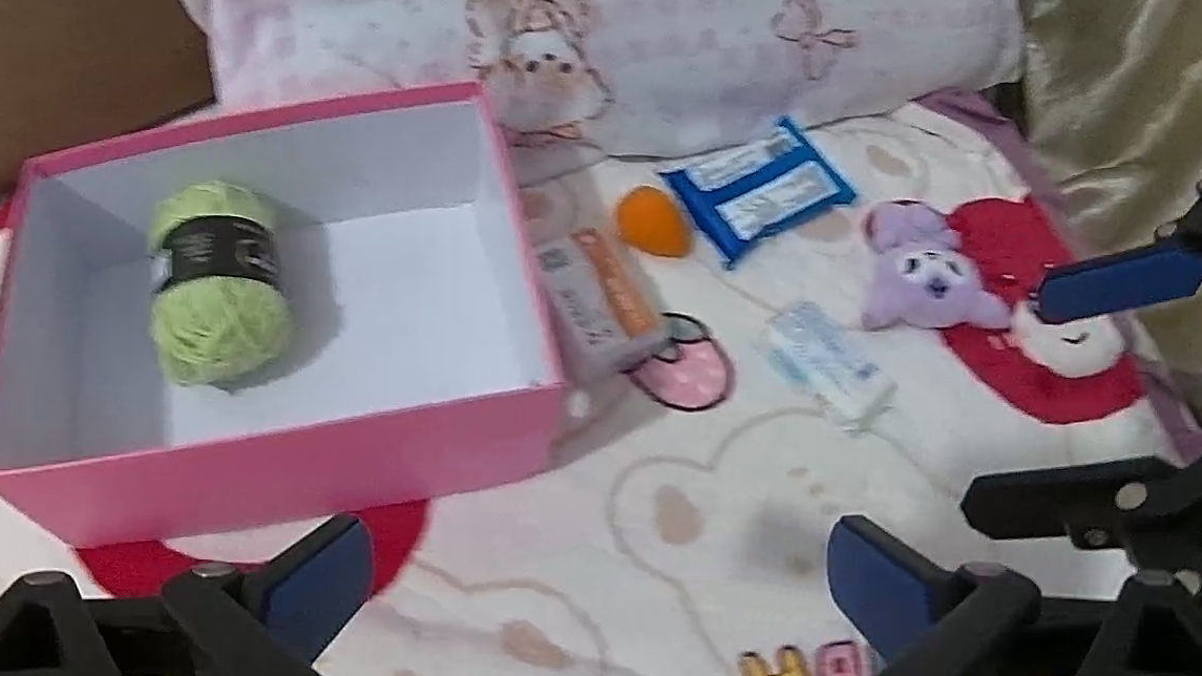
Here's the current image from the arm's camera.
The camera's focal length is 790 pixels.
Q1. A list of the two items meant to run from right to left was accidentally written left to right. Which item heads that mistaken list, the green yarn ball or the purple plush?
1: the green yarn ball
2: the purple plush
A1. 1

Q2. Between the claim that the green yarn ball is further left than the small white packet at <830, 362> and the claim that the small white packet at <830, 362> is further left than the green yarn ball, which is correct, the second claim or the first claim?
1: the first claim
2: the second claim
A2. 1

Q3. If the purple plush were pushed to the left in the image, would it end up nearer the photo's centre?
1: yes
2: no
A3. 1

